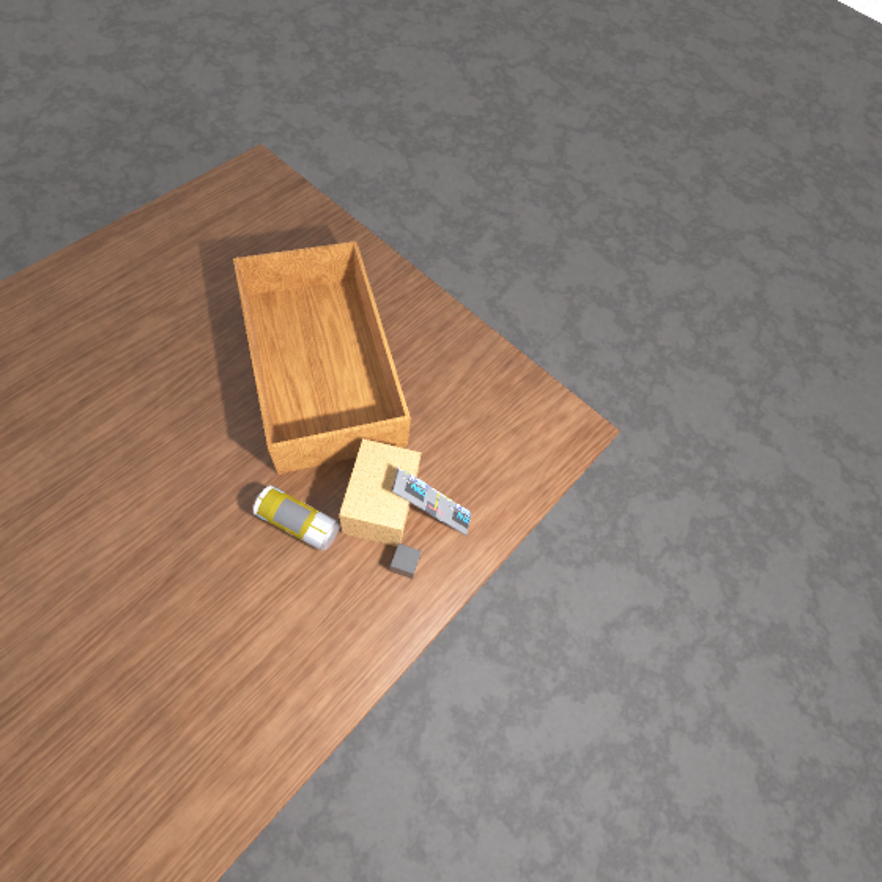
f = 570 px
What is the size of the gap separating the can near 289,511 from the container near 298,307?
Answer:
33mm
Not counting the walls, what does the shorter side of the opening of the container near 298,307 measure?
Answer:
216mm
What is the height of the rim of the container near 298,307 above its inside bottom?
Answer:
97mm
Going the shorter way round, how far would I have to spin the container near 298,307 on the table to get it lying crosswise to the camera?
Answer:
74°
